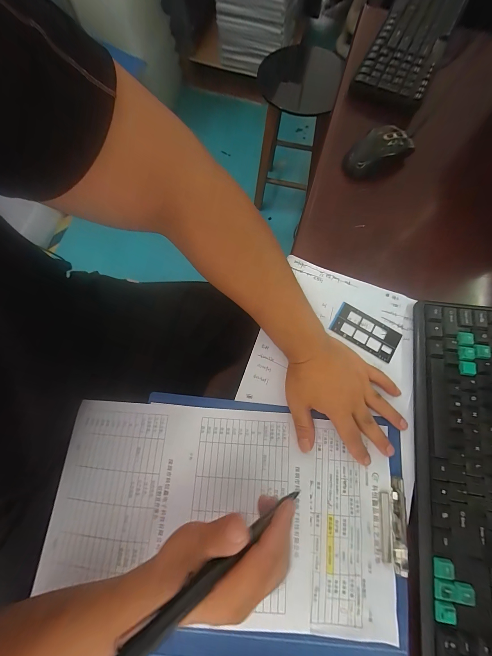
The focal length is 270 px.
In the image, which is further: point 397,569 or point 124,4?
point 124,4

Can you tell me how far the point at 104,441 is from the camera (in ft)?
1.087

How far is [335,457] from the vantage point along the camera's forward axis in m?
0.317

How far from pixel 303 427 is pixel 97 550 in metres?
0.259

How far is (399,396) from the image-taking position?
33.7cm

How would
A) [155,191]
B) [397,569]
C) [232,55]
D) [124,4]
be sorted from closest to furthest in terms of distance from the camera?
[155,191]
[397,569]
[124,4]
[232,55]

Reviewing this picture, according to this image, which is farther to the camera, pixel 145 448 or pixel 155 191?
pixel 145 448

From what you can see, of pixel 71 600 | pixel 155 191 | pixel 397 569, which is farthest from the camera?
pixel 397 569

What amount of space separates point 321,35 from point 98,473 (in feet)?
6.257

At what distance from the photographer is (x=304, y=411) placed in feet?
1.008

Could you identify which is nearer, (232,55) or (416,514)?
(416,514)

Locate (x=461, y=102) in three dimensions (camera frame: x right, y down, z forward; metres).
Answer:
(0.435, -0.454, 0.534)

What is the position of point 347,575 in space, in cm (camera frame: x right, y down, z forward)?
(10.9, 26.6, 28.4)

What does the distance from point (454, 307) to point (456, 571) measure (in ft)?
0.976

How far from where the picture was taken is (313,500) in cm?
30.4

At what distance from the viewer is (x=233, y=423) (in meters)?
0.329

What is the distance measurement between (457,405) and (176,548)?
1.102 feet

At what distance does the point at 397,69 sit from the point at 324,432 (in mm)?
578

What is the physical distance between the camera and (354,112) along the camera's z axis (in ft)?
1.695

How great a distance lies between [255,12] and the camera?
0.979 m

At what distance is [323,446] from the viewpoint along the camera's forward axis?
0.321 m

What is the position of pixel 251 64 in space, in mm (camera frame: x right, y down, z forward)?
(25, -1095, 1131)

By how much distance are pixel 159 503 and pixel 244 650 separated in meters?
0.165
